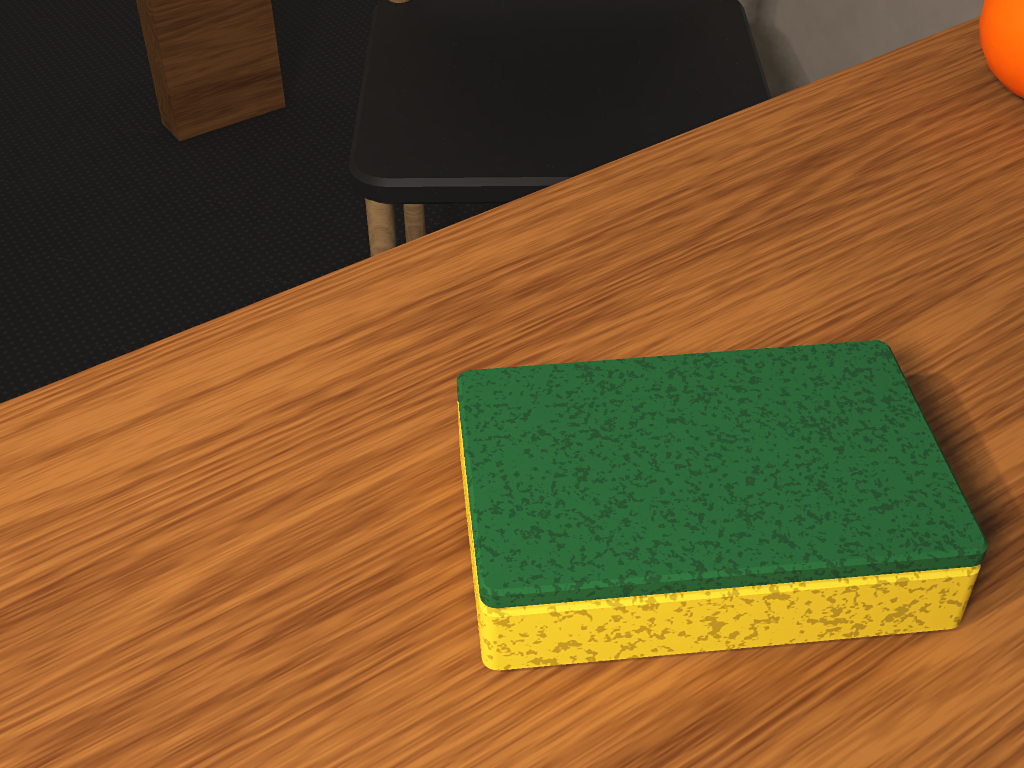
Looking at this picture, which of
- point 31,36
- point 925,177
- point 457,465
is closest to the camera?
point 457,465

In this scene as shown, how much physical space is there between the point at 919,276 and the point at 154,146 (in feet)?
6.388

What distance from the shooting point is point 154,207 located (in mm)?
2033

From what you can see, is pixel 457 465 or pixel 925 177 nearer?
pixel 457 465

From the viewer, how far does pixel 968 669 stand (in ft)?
0.952

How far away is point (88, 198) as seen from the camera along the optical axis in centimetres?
205.3

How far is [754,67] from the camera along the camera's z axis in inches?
55.64

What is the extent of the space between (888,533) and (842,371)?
5.4 centimetres

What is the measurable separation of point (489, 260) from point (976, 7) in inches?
53.77

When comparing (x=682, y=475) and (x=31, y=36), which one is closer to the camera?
(x=682, y=475)

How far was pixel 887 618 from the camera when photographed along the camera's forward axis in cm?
29.1

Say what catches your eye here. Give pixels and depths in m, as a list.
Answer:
- sponge (707, 505): 0.288 m

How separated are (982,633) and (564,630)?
98 millimetres

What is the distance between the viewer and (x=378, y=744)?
10.90 inches

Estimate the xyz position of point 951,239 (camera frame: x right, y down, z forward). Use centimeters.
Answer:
(14.1, -4.6, 41.3)

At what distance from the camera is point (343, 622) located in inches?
11.85

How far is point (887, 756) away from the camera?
10.78 inches

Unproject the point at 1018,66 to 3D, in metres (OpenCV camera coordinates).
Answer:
(0.177, -0.111, 0.452)
